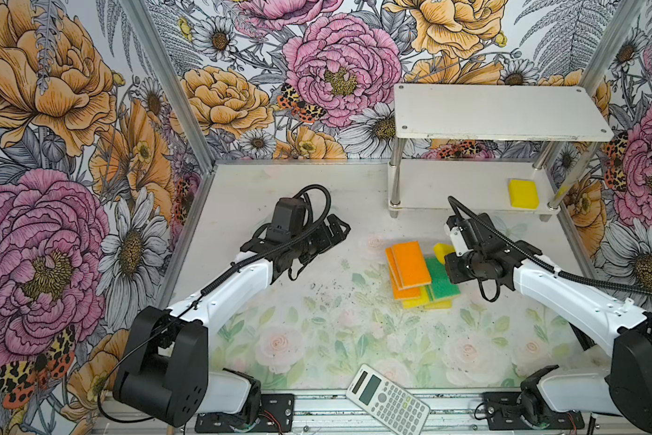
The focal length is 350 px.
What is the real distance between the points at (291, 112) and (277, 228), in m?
0.56
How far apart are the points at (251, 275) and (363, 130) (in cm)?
73.7
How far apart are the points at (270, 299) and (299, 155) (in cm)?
55.2
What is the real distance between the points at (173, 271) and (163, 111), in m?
0.46
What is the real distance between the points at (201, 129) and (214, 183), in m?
0.18
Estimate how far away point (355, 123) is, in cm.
116.6
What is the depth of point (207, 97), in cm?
109.2
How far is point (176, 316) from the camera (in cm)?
45.6
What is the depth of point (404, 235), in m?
1.05
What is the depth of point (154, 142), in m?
0.97
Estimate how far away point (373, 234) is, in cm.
105.7
